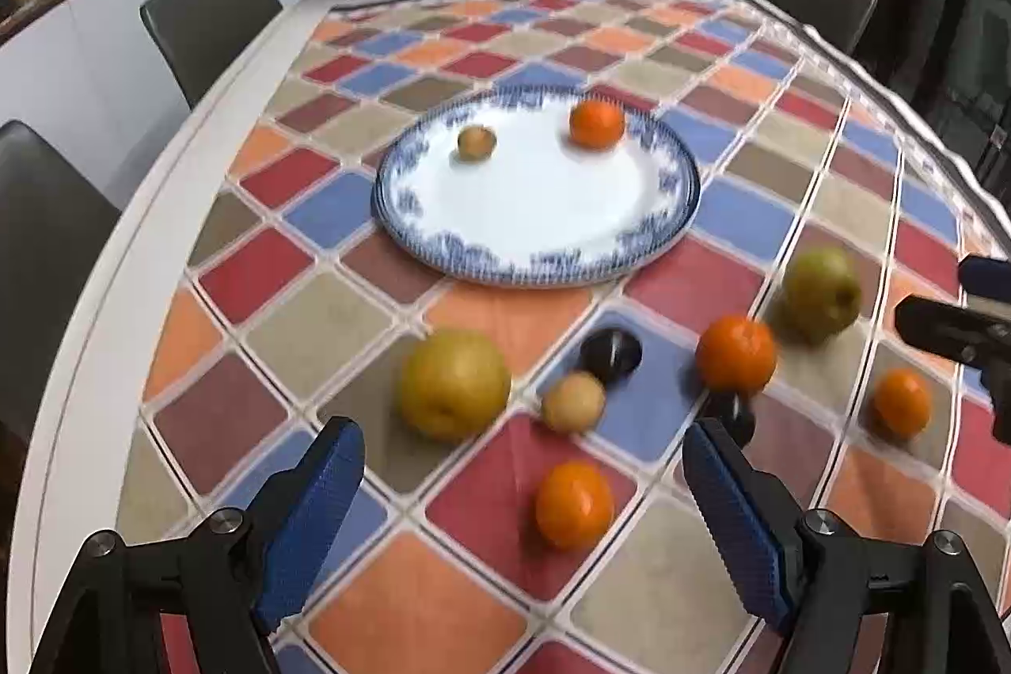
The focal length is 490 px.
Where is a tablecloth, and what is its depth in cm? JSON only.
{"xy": [450, 620], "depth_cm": 16.2}
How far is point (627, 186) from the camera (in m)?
0.322
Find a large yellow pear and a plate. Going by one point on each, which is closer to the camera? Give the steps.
Large yellow pear: pixel (455, 386), depth ≈ 18.6 cm
Plate: pixel (537, 264), depth ≈ 26.7 cm
Comparison: 18.6 < 26.7
Closer: large yellow pear
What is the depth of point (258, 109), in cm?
43.6
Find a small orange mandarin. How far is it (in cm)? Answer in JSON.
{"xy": [574, 505], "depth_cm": 17.0}
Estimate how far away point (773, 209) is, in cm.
31.3
